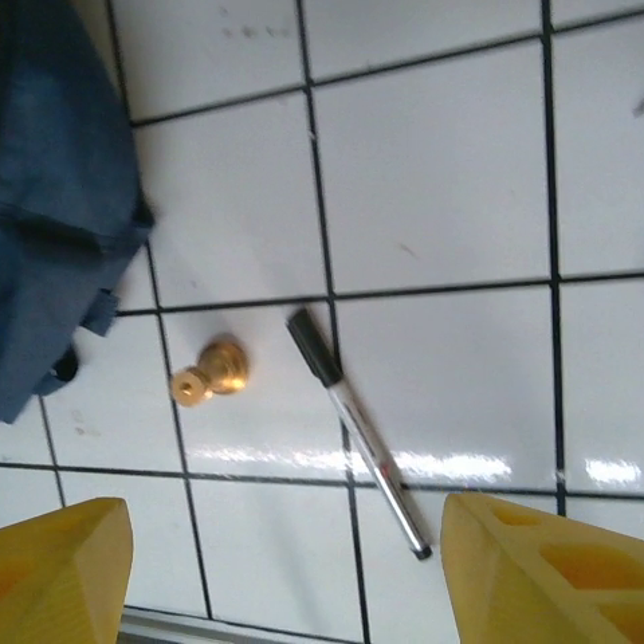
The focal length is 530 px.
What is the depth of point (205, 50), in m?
0.257
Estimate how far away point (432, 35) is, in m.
0.224
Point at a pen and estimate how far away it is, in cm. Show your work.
Pixel: (357, 432)
Opposite edges: (294, 311), (430, 556)
Size in the image = √((430 - 294)² + (556 - 311)²) = 280 px
Physical size ≈ 14.2 cm
Depth = focal length × physical size / size in the image = 530 × 14.2 / 280 = 26.9 cm
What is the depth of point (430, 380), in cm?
25.5
